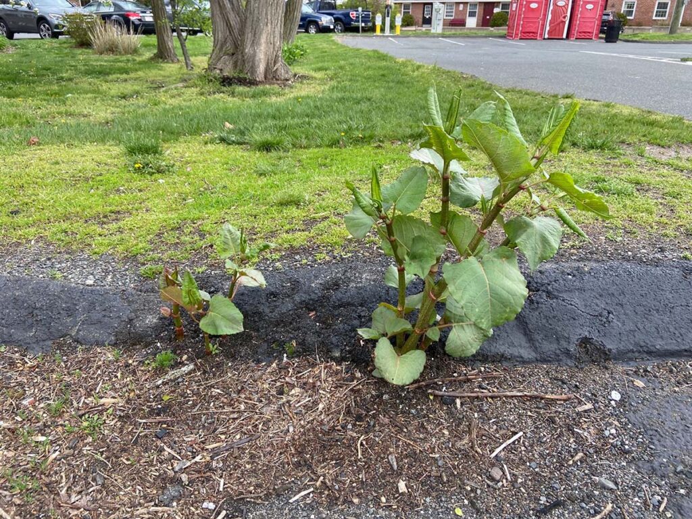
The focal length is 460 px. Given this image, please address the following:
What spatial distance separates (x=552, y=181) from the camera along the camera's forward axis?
48.6 inches

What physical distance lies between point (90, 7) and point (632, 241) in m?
22.7

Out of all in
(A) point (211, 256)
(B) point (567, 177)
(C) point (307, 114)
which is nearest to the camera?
(B) point (567, 177)

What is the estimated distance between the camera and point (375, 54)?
528 inches

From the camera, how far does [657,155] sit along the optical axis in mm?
4125

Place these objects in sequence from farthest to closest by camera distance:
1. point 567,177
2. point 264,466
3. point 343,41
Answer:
1. point 343,41
2. point 264,466
3. point 567,177

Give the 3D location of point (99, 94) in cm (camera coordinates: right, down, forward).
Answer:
(-396, -265, 740)

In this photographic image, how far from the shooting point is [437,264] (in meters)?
1.58

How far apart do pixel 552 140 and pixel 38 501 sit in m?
1.83

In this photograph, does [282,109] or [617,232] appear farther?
[282,109]

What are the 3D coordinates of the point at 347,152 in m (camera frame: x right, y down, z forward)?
(0.01, -1.01, 4.33)

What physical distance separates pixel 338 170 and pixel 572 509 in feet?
9.61

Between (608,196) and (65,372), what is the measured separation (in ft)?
10.8

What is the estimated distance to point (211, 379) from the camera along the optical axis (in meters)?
1.79

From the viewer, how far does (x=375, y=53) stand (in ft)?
44.7

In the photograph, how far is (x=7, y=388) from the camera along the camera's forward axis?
1.74 metres

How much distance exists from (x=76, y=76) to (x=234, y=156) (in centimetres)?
699

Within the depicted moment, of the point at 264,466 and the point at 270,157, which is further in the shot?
the point at 270,157

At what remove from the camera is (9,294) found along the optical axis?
215cm

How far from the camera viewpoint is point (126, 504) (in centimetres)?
138

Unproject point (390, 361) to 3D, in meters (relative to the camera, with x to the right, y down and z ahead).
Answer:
(0.15, 0.35, 1.58)

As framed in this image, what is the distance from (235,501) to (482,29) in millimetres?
38722
